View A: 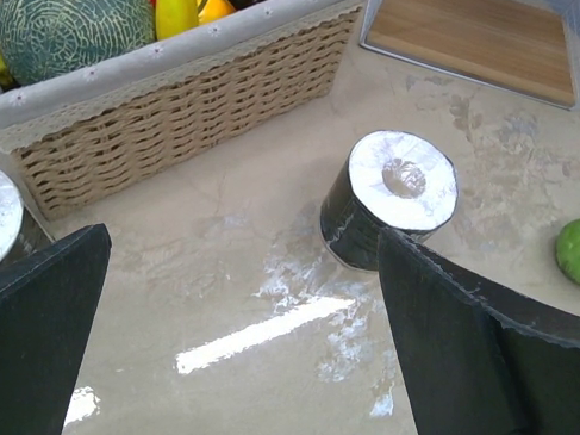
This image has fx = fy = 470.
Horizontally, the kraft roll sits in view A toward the right.
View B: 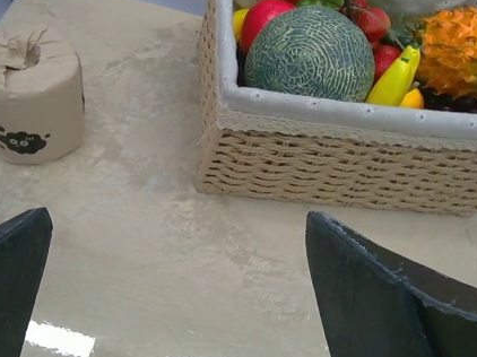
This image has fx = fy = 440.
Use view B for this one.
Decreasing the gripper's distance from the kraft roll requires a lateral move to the left.
